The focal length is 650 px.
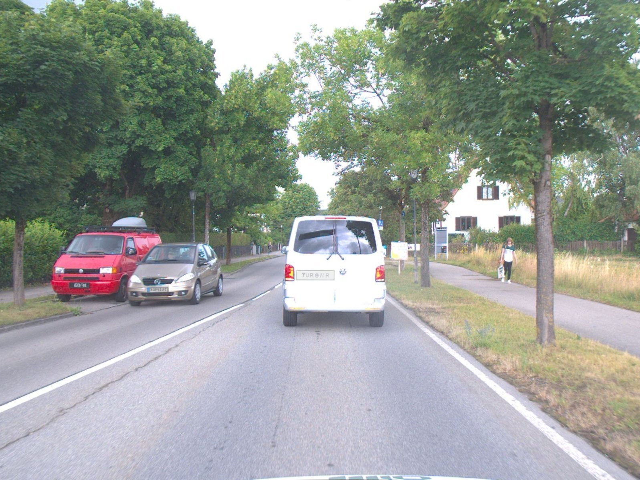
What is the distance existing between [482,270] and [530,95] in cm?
2476

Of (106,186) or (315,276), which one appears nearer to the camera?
(315,276)

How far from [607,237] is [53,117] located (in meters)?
48.3

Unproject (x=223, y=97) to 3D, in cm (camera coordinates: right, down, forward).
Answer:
(-495, -693, 3321)

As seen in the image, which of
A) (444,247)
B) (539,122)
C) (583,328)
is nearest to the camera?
(539,122)

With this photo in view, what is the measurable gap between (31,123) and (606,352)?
36.7 ft

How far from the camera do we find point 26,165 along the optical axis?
516 inches

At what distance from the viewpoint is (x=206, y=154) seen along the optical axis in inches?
1256

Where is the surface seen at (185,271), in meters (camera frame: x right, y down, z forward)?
(-3.56, 0.79, 17.20)

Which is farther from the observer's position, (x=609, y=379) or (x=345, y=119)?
(x=345, y=119)

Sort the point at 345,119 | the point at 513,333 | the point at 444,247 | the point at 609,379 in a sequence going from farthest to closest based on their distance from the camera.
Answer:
the point at 444,247
the point at 345,119
the point at 513,333
the point at 609,379

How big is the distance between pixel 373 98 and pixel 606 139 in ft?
37.6

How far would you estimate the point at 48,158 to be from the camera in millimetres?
13906

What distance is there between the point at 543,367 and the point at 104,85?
1129 centimetres

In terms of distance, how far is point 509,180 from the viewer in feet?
29.1

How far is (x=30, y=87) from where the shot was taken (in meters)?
12.6

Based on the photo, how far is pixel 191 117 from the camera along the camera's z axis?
1280 inches

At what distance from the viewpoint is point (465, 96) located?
930 centimetres

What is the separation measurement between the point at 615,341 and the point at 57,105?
36.8ft

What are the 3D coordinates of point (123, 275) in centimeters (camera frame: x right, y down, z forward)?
(-544, 95, 1811)

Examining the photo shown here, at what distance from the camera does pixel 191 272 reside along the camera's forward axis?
17.2m

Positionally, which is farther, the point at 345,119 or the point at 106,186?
the point at 106,186

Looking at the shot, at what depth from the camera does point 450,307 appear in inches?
589
